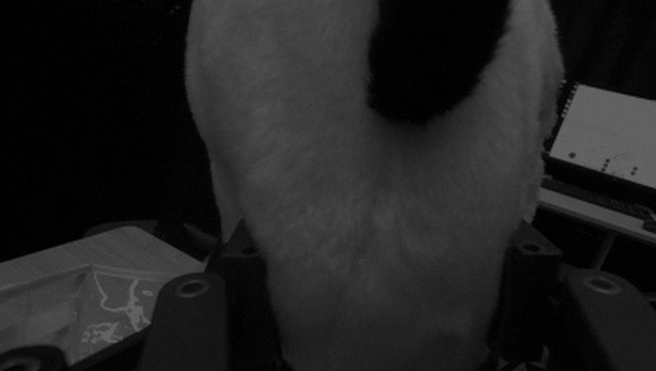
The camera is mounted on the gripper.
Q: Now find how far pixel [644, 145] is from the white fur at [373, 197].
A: Roughly 2.01 meters
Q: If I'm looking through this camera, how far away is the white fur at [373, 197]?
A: Roughly 0.06 meters
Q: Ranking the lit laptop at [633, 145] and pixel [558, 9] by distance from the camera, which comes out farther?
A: Pixel [558, 9]
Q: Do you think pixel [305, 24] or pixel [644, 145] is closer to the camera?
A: Pixel [305, 24]
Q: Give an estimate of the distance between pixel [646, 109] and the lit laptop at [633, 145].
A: Roughly 0.15 meters
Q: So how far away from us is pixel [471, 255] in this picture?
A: Roughly 0.07 meters
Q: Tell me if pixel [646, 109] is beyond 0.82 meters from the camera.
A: Yes
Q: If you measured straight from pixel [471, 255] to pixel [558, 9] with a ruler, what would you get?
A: Roughly 2.26 meters
